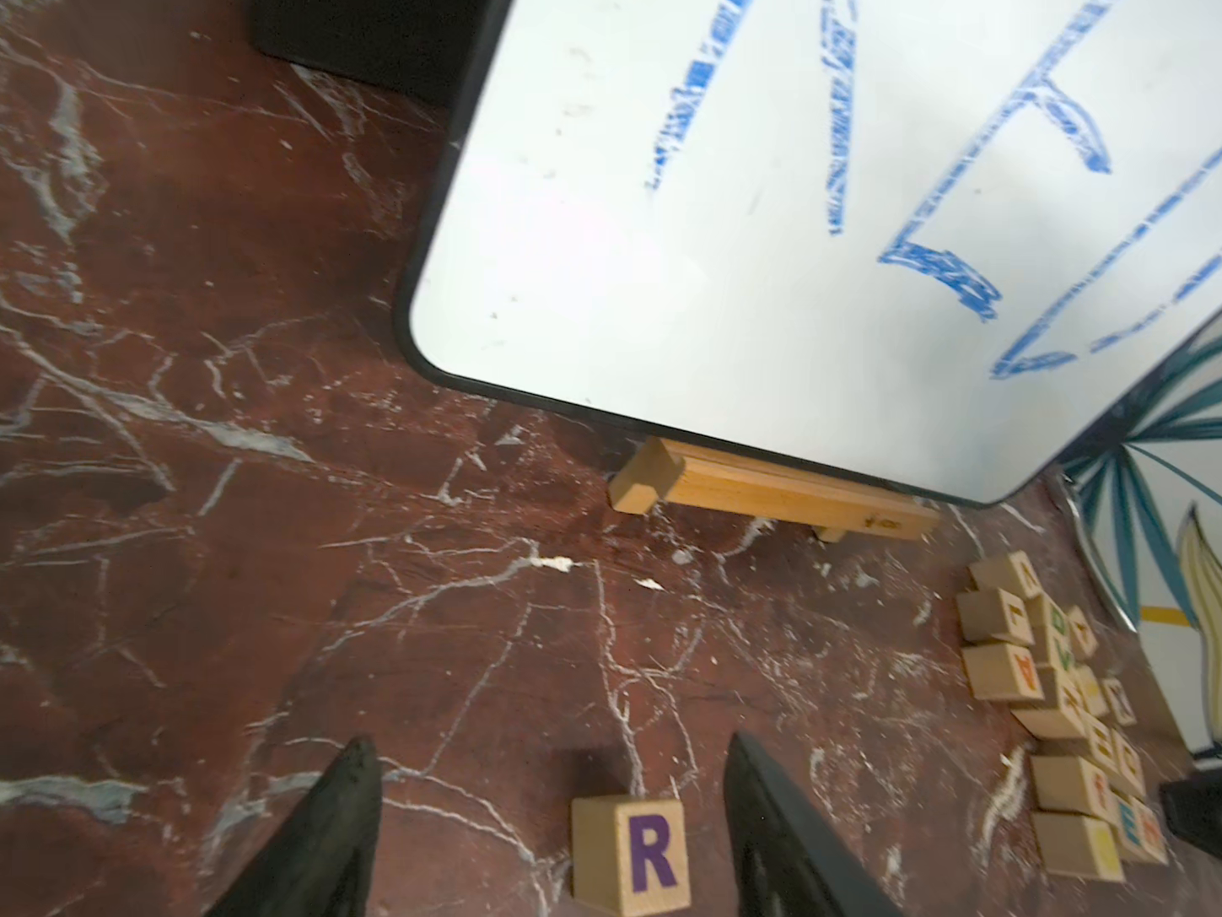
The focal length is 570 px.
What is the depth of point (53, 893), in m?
0.139
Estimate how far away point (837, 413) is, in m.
0.266
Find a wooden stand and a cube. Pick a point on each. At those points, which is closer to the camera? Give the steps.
Wooden stand: pixel (683, 474), depth ≈ 22.7 cm
Cube: pixel (627, 829), depth ≈ 19.0 cm
Compare the depths: 19.0 < 22.7
Closer: cube
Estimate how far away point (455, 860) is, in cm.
18.6
